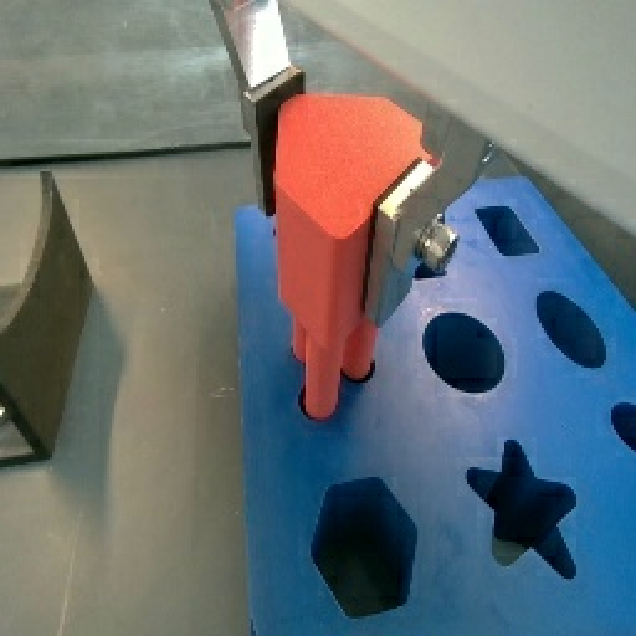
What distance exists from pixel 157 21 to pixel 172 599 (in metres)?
0.42

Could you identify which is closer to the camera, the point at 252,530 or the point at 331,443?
the point at 252,530

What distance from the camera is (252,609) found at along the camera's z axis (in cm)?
13.7

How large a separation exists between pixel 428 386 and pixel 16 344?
214 millimetres

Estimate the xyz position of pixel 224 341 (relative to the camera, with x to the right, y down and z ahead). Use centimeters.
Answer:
(-6.1, 1.3, 27.4)

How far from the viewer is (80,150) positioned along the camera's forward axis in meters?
0.40

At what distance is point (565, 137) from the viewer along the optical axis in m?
0.06

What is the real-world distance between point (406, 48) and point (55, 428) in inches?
9.77

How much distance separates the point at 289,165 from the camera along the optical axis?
4.64 inches

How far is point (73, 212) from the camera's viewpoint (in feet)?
1.17

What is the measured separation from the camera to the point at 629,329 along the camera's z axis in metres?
0.21

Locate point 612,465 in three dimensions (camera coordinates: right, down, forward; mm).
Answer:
(133, 49, 169)

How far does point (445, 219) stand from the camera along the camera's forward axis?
27.1 centimetres

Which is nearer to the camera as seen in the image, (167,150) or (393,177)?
(393,177)

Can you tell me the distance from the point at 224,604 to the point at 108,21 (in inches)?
17.46

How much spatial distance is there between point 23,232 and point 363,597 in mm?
356

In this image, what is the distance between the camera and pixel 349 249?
0.11 m

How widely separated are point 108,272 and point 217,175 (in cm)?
13.4

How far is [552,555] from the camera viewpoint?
15.9 centimetres

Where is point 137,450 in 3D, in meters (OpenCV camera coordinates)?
(-0.102, 0.059, 0.227)

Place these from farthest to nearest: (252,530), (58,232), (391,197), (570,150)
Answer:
(58,232) > (252,530) > (391,197) > (570,150)

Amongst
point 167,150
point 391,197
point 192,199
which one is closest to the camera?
point 391,197

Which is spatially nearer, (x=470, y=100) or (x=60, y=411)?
(x=470, y=100)
